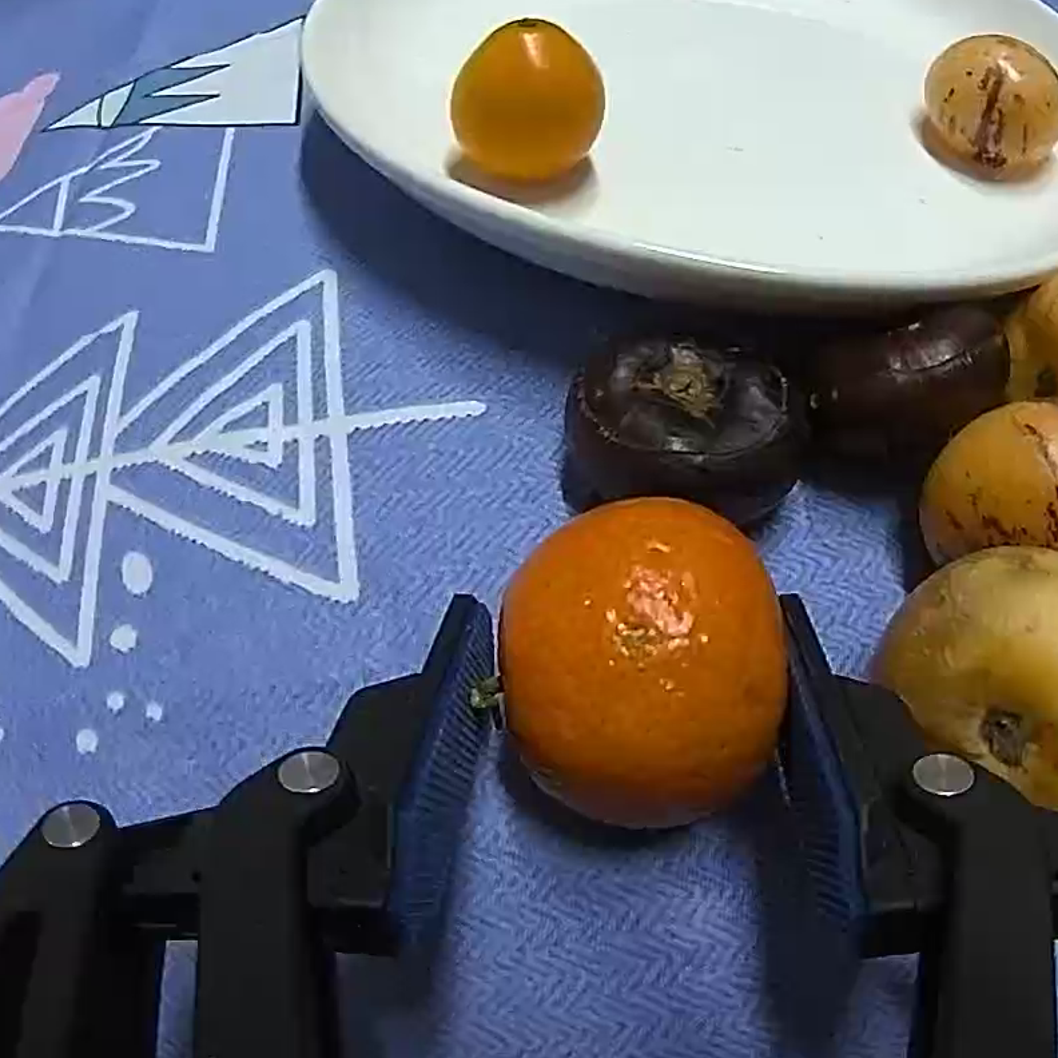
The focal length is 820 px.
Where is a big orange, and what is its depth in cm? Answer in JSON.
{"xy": [643, 655], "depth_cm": 9.3}
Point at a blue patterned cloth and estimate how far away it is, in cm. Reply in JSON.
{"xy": [87, 432], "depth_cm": 15.4}
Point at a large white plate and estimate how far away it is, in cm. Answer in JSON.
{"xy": [762, 39], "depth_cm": 26.7}
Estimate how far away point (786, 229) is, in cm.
19.8
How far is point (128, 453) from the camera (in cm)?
15.1
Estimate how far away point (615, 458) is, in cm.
13.6
